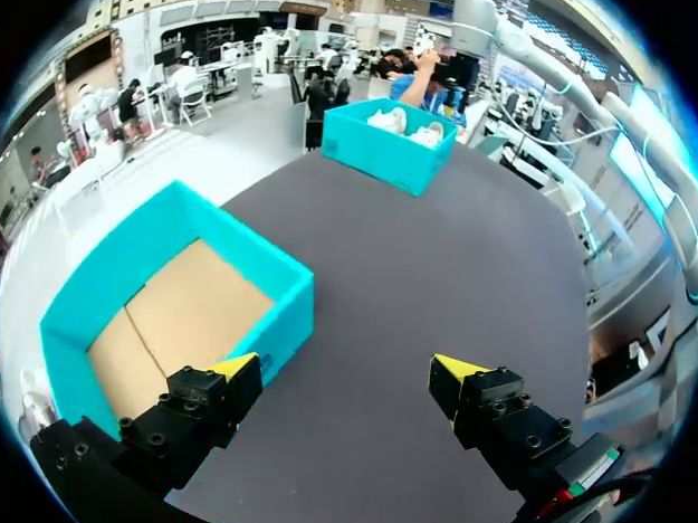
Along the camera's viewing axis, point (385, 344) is 33.0 centimeters out.
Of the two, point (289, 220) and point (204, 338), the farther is point (289, 220).
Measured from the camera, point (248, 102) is 342.9 centimeters away.
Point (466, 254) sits 46.9 centimeters from the camera.
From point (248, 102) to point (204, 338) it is 474.3 centimeters.
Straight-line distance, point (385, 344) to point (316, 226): 25.7 centimeters.
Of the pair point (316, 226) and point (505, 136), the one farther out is point (505, 136).
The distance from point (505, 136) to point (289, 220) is 131.8 centimeters.
